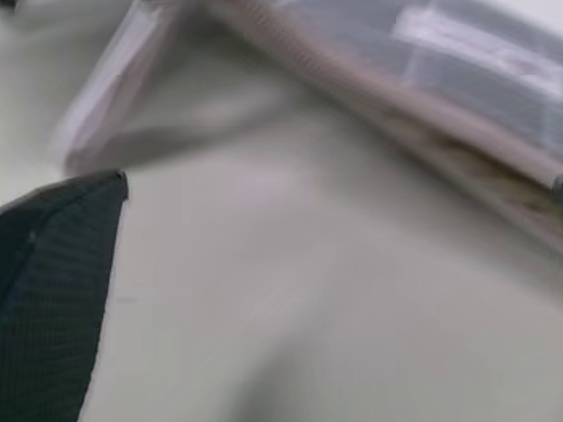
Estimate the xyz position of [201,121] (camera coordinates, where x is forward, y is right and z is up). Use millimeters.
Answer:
(205, -26, 29)

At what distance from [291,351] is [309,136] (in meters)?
0.076

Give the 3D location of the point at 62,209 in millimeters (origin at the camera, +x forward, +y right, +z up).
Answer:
(77, -27, 0)

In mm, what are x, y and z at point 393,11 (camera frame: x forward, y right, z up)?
(204, 37, 66)

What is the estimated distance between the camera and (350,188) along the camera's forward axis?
201mm

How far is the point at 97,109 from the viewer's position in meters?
0.169

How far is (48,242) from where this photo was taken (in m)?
0.072

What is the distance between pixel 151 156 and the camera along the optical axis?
0.191 meters

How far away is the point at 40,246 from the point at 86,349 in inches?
0.81

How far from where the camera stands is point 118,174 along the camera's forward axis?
0.100 m

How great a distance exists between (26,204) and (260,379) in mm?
94

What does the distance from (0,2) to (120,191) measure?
4.88 inches

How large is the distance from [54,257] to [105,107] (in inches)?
4.09

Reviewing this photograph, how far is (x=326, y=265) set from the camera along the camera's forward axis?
18.3 cm

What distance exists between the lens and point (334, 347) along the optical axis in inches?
6.64

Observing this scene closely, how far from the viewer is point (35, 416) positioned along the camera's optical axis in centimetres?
6.9

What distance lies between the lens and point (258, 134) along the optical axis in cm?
20.7
